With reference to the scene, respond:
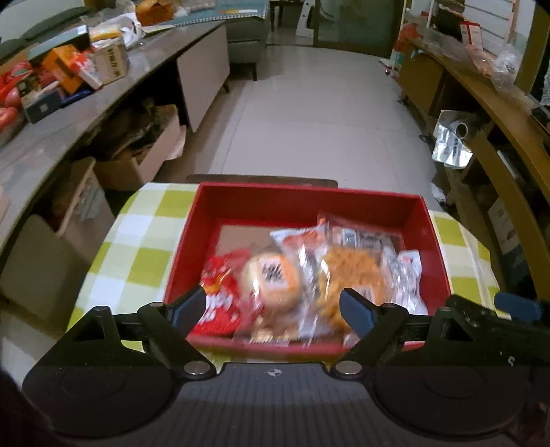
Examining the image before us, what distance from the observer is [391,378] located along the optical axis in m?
0.052

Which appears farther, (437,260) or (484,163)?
(484,163)

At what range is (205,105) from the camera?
0.829 m

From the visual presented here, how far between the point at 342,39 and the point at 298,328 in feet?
8.066

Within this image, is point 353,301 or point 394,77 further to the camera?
point 394,77

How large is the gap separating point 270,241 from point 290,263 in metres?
0.097

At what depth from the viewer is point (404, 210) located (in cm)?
30.8

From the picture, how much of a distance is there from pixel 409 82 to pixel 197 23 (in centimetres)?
106.6

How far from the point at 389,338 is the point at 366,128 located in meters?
1.083

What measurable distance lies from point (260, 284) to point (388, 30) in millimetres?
2519

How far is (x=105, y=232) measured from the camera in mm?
465

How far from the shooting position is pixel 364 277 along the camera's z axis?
0.766 ft

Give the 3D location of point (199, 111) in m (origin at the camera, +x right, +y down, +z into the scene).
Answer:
(-0.261, -0.418, 0.789)

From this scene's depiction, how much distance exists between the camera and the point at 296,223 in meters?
0.343

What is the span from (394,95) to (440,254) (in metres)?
1.399

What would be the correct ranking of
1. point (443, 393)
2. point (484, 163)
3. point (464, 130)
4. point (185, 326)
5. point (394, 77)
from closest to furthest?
point (443, 393)
point (185, 326)
point (484, 163)
point (464, 130)
point (394, 77)

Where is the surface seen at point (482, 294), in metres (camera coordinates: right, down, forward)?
(0.304, 0.090, 0.277)

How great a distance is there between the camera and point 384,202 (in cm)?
29.9

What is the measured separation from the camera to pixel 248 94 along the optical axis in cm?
115.4

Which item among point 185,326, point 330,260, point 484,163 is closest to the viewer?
point 185,326

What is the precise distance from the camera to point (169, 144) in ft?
2.138

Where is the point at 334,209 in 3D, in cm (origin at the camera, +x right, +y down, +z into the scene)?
(7.5, -3.0, 31.6)

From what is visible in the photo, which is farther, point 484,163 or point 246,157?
point 246,157
